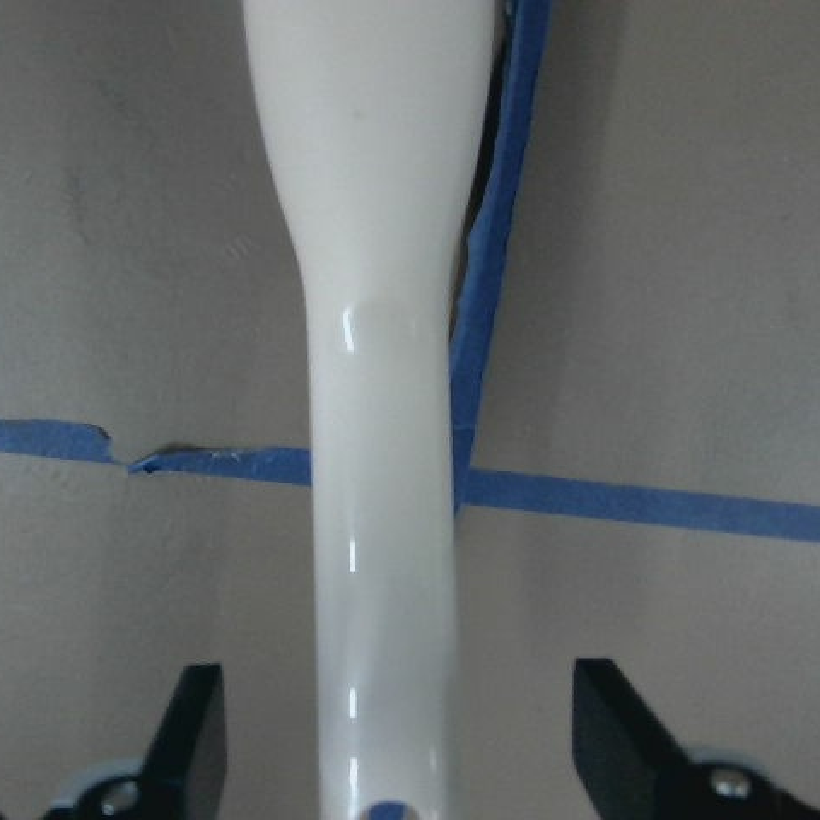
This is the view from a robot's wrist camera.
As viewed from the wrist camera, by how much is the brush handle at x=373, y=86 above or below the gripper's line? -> 4.3 inches up
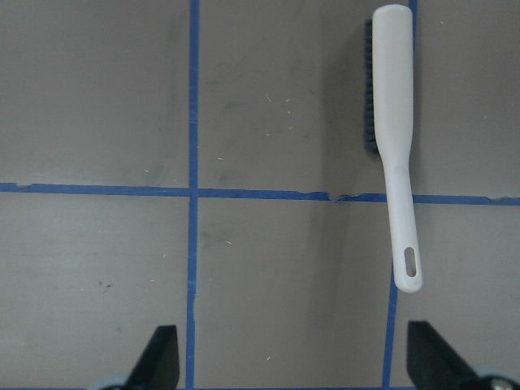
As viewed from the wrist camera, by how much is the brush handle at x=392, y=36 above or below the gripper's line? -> 7.4 inches up
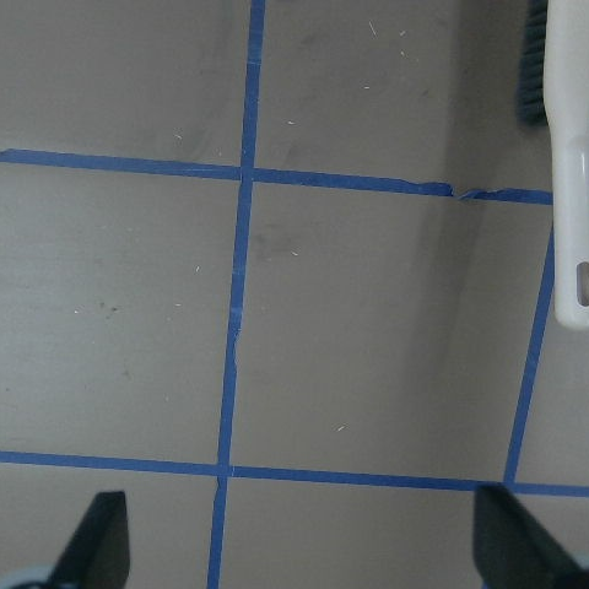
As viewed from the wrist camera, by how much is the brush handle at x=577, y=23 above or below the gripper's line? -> 8.1 inches up
